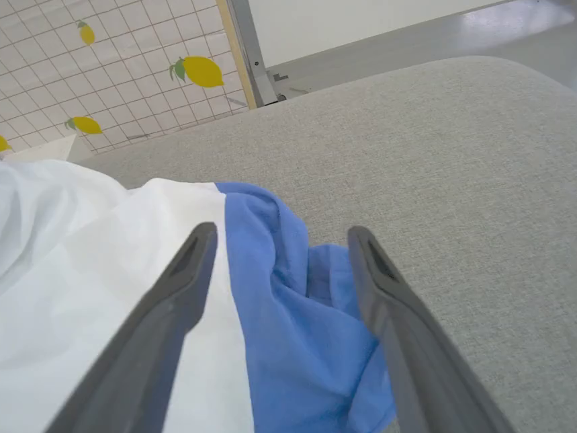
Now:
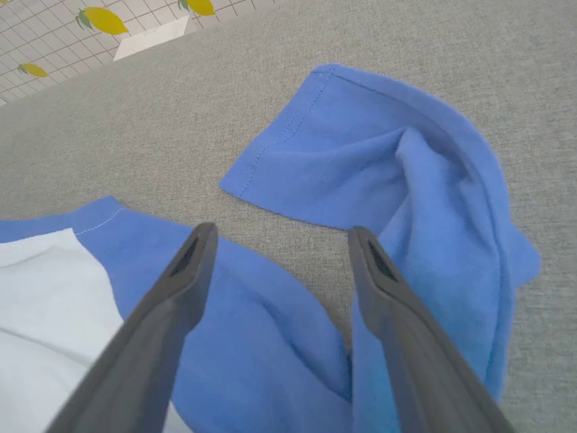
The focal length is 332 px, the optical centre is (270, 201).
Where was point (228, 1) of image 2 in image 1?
[114, 122]
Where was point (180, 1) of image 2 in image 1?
[67, 122]
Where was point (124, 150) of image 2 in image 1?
out of view
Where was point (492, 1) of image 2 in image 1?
[275, 155]
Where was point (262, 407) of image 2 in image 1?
out of view
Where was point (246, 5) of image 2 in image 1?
[132, 126]
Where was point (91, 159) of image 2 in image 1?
out of view
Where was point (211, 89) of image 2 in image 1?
hidden
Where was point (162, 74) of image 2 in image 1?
hidden
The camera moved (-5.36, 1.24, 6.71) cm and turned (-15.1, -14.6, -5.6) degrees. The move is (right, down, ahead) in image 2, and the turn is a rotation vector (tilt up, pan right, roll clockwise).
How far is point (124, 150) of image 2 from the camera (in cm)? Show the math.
Match in image 1: out of view, so can't triangulate
Estimated depth ≈ 25.9 cm
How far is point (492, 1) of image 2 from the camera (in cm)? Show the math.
Match in image 1: (275, 155)
Lens distortion: too large to triangulate
Estimated depth ≈ 20.4 cm
